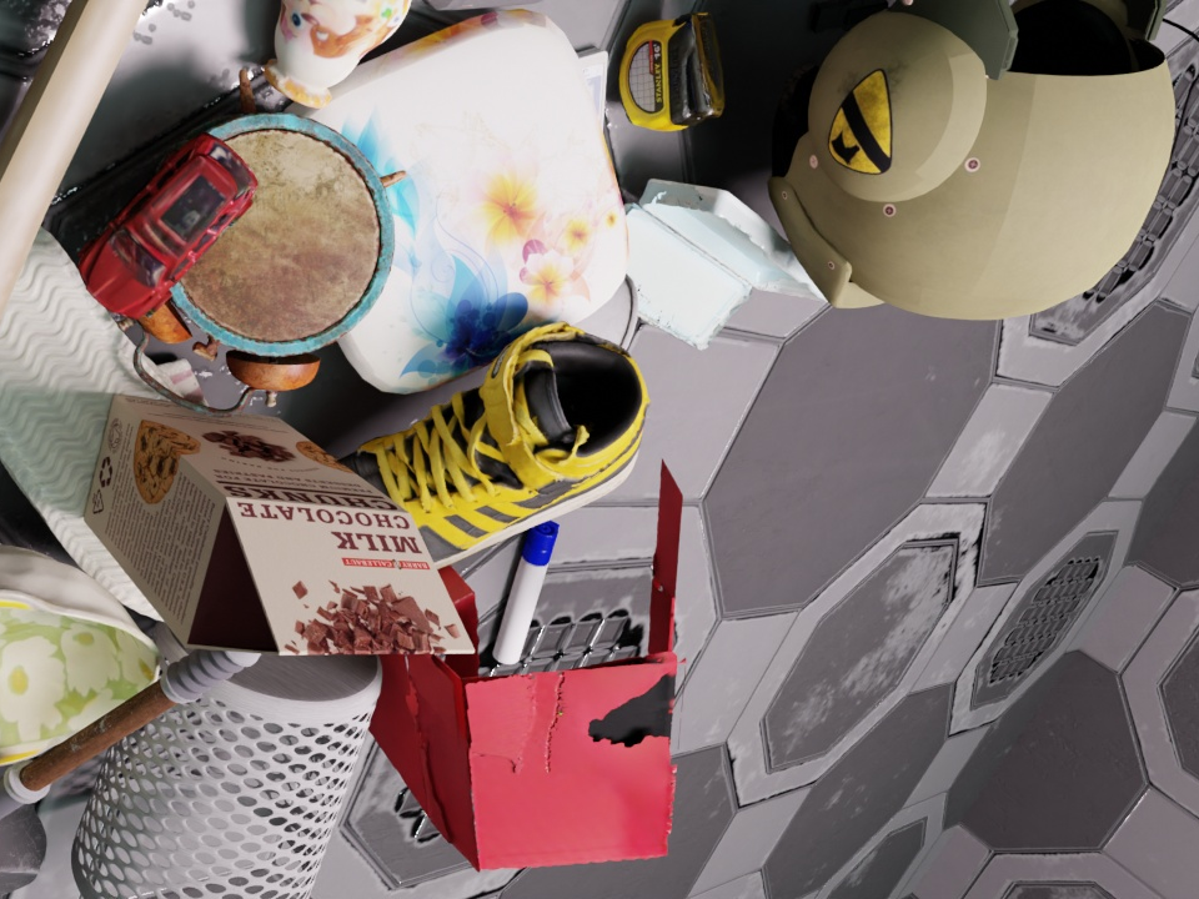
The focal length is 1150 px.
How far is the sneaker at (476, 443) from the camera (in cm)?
66.8
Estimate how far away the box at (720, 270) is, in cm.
83.0
